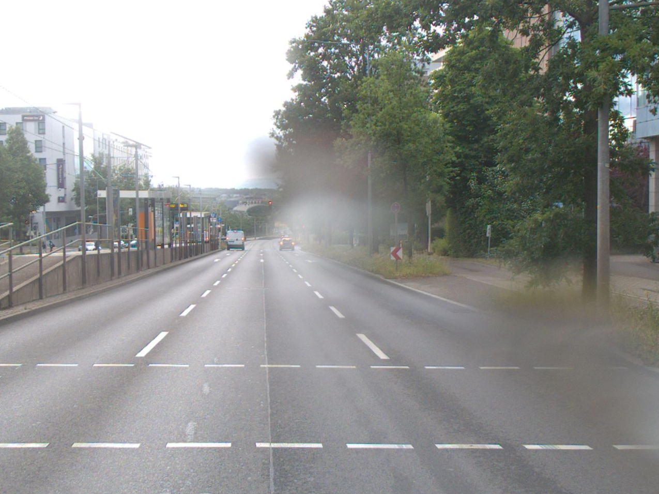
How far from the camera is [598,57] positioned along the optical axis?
13451 mm

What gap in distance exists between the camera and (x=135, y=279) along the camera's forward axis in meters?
29.8

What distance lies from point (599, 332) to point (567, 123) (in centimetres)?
519

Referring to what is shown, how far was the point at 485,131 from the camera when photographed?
1944 inches

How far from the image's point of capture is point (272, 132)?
47.8 m

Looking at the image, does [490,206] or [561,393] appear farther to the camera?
[490,206]

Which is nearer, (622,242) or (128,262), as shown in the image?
(622,242)

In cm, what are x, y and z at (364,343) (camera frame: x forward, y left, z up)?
(1281, -53, -141)

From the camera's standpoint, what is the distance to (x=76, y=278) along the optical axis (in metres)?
23.1

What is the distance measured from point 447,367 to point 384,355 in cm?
116

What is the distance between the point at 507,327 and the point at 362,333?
2965 millimetres

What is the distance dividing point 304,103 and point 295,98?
5069 mm

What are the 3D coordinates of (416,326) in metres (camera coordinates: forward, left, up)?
(15.70, -1.62, -1.41)

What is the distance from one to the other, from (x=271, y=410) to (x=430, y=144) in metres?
29.9

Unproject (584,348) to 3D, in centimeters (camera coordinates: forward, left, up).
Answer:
(1252, -375, -142)

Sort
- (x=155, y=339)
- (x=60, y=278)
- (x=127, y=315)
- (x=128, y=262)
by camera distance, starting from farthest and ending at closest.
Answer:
(x=128, y=262), (x=60, y=278), (x=127, y=315), (x=155, y=339)

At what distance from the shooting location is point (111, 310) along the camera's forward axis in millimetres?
18232

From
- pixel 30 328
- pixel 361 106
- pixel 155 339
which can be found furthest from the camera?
pixel 361 106

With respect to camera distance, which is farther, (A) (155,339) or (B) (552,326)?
(B) (552,326)

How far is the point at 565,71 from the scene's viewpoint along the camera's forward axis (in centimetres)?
1448

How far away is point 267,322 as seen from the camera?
52.0 ft

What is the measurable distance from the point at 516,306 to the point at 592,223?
100.0 inches

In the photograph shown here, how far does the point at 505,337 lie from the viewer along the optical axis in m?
14.0
